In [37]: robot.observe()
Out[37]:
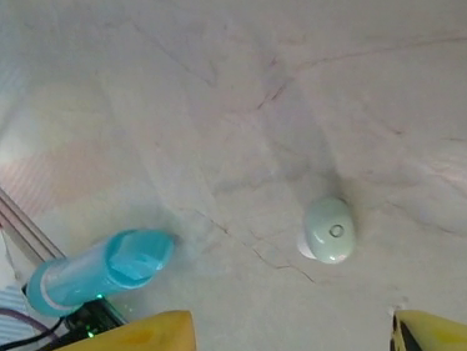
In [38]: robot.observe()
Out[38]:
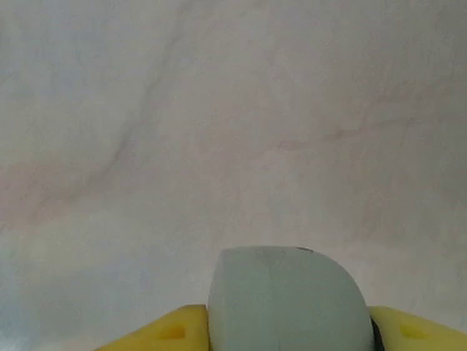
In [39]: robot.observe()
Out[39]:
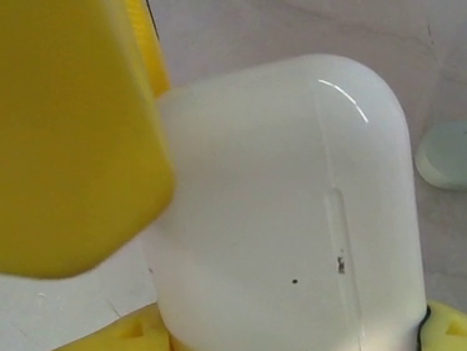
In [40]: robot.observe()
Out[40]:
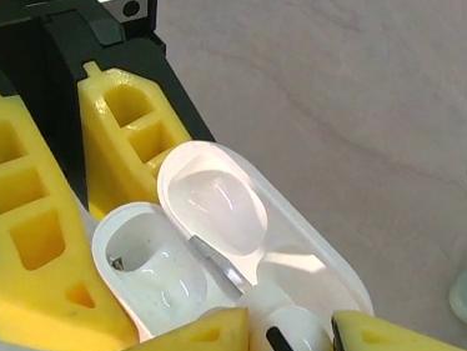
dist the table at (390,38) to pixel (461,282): 26.9 cm
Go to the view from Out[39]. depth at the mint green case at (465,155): 28.9 cm
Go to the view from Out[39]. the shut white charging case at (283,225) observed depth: 6.7 cm
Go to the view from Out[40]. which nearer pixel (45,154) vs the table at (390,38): pixel (45,154)
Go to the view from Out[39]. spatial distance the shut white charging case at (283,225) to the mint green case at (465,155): 26.2 cm
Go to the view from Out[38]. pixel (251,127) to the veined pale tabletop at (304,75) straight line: 3.0 cm
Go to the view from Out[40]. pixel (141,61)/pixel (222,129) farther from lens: pixel (222,129)
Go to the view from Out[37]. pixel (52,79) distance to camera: 32.4 cm
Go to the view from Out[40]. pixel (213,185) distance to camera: 11.4 cm
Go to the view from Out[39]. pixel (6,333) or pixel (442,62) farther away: pixel (442,62)
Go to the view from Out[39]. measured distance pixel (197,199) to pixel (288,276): 1.6 cm
